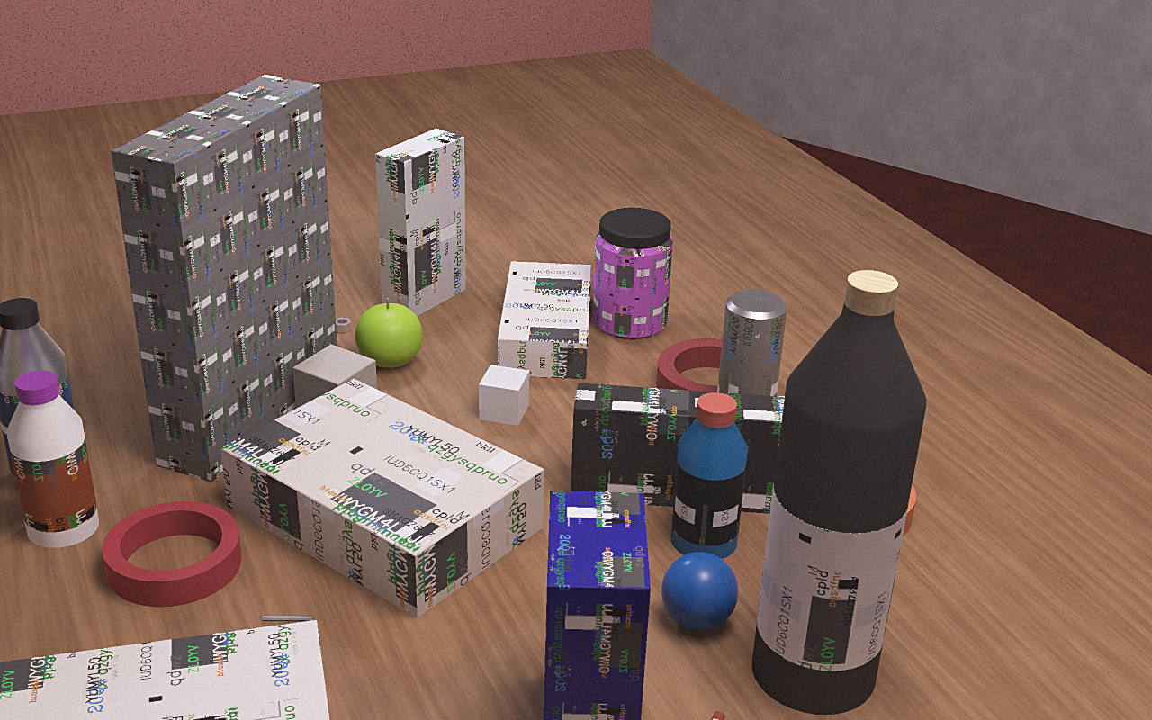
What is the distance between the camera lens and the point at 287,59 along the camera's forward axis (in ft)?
6.704

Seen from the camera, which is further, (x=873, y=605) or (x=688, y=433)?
(x=688, y=433)

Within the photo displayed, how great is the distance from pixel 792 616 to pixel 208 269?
0.528 meters

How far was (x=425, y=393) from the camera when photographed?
1308 mm

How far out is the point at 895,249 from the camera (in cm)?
162.1

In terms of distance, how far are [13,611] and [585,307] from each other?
0.605 meters

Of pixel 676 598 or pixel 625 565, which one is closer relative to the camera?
pixel 625 565

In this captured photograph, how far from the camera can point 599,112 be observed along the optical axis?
2.002 meters

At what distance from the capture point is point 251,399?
1200mm

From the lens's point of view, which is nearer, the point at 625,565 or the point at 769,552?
the point at 625,565

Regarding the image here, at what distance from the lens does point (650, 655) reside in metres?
1.001

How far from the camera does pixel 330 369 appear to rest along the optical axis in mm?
1238

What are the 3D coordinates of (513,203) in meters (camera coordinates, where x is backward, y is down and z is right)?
(-1.704, -0.192, -0.077)

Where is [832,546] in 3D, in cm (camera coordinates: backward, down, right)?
(-88.5, 11.9, 16.3)

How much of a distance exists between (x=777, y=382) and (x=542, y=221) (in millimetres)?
518

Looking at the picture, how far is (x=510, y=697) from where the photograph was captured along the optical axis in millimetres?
960

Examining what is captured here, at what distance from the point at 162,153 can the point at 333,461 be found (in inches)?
10.63
